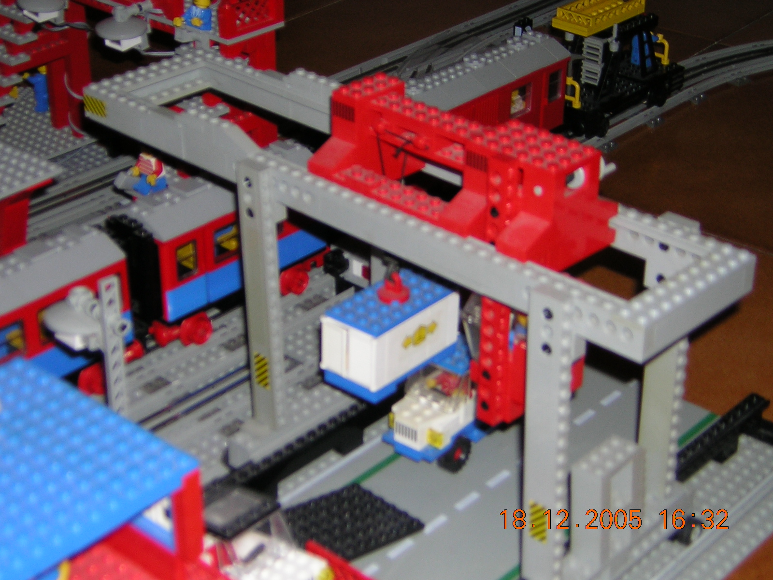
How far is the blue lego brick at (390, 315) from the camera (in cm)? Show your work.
Edge pixels: (325, 314), (452, 291)
True size ≈ 6.3 cm
Size in the image = √((452 − 325)² + (314 − 291)²) = 129 px
Focal length ≈ 1470 px
Distance from the camera = focal length × true size / size in the image = 1470 × 6.3 / 129 = 71.8 cm
